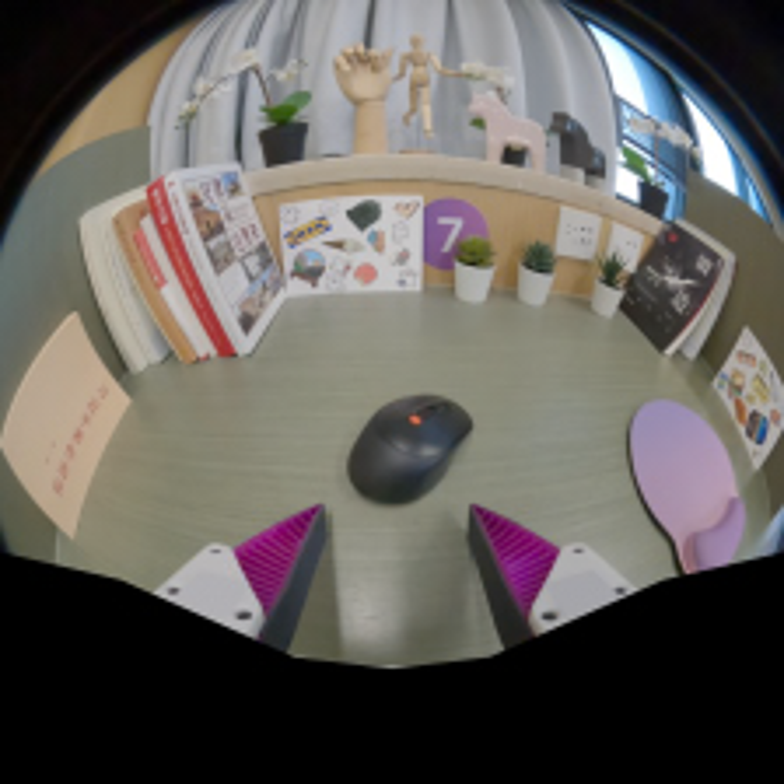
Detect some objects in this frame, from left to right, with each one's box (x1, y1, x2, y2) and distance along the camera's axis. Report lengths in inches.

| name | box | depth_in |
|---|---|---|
| book | [140, 214, 217, 360] | 10.5 |
| book | [147, 161, 287, 357] | 10.1 |
| white sticker sheet | [280, 196, 424, 298] | 16.1 |
| black computer mouse | [346, 396, 472, 504] | 7.9 |
| purple round sign | [424, 200, 490, 270] | 15.8 |
| small potted succulent | [455, 238, 494, 304] | 15.4 |
| small potted succulent | [518, 242, 556, 304] | 15.8 |
| small potted succulent | [592, 252, 630, 318] | 15.4 |

